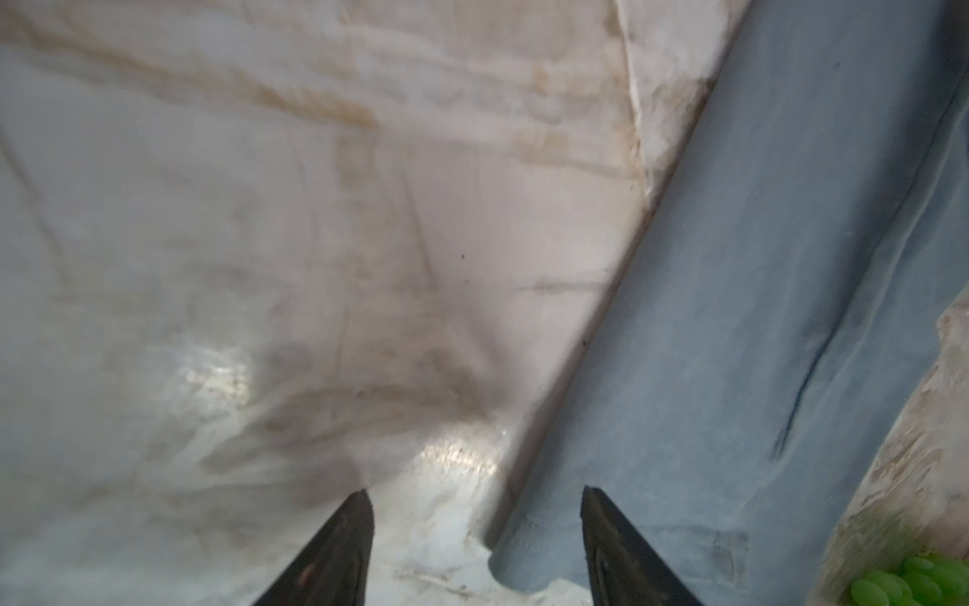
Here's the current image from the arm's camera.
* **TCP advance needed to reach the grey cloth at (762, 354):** 5.9 cm.
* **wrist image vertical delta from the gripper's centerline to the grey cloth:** 1.0 cm up.
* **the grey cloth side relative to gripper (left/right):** Right.
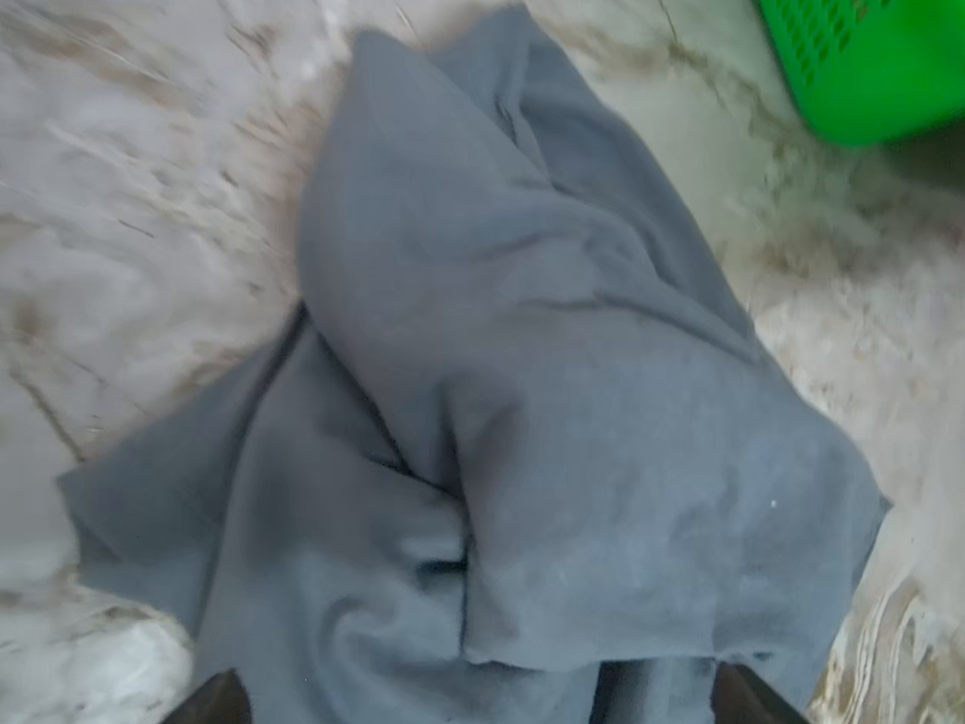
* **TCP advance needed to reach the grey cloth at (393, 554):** 6.8 cm.
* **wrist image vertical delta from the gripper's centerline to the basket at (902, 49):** 11.5 cm up.
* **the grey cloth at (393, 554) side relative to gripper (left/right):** Left.
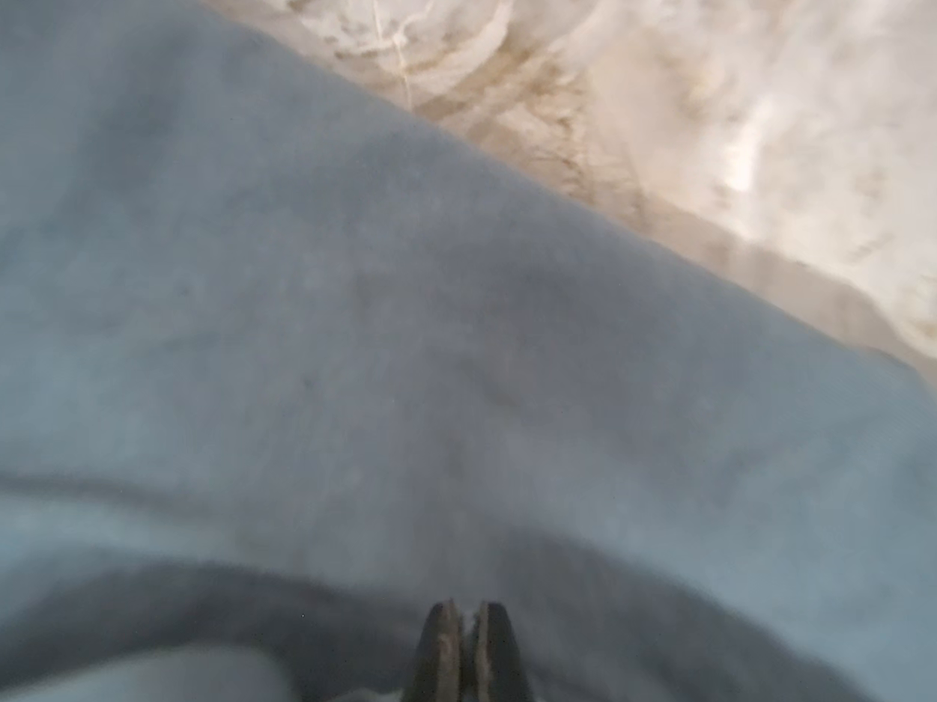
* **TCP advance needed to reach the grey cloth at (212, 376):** 3.1 cm.
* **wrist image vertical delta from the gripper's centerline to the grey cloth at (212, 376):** 3.6 cm up.
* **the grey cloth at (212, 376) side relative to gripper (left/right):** Left.
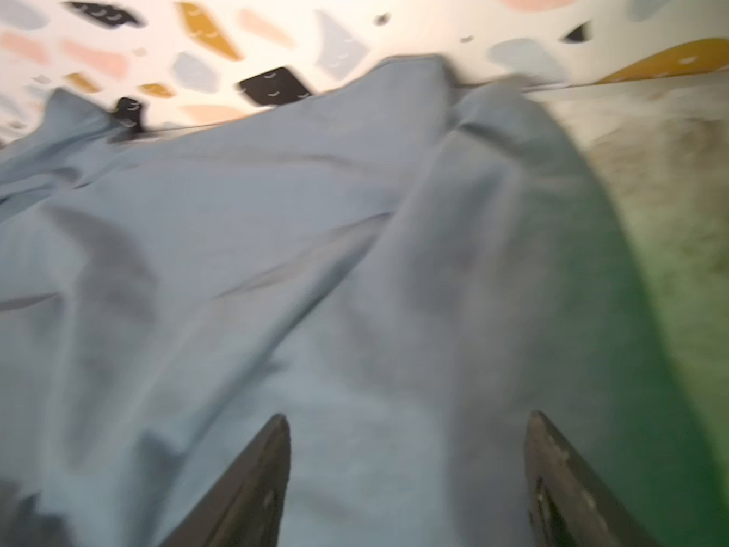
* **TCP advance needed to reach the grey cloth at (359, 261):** 9.4 cm.
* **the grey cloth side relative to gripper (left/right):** Left.
